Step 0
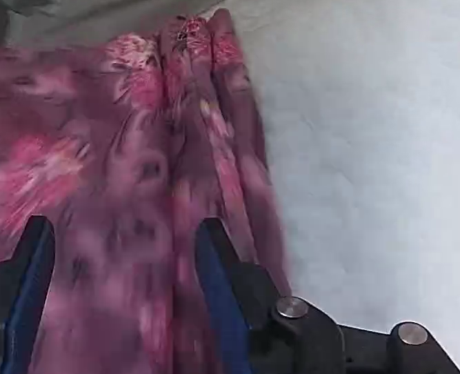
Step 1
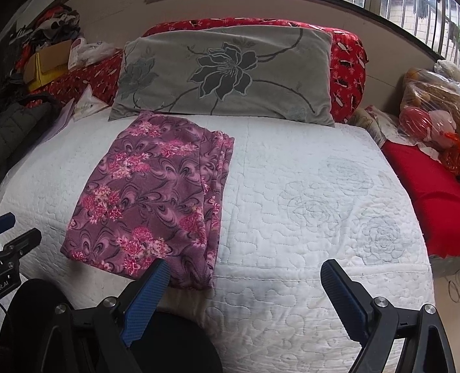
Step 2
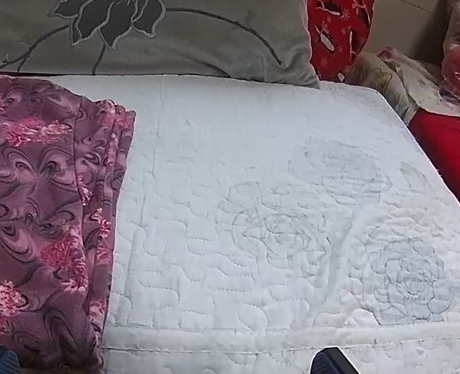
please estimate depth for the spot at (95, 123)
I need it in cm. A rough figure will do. 32cm.
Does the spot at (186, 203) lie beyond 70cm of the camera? Nope.
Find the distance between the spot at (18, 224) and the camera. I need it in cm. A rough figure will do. 21cm.
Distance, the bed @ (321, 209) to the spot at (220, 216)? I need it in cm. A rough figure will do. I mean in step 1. 15cm.
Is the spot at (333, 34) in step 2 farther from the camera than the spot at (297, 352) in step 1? Yep.
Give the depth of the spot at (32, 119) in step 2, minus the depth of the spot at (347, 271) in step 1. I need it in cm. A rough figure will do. 10cm.
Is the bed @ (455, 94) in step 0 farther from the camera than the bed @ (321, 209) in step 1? Nope.
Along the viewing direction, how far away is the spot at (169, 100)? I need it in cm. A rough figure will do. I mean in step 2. 45cm.
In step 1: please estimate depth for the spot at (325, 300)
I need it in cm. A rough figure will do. 18cm.
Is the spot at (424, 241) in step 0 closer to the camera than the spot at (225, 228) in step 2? Yep.
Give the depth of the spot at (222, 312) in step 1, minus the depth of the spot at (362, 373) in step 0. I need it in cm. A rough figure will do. 11cm.
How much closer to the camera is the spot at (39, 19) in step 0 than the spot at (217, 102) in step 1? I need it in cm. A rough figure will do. 26cm.
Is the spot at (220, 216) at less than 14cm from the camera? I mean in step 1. Nope.
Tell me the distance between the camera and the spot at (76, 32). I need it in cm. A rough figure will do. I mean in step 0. 21cm.
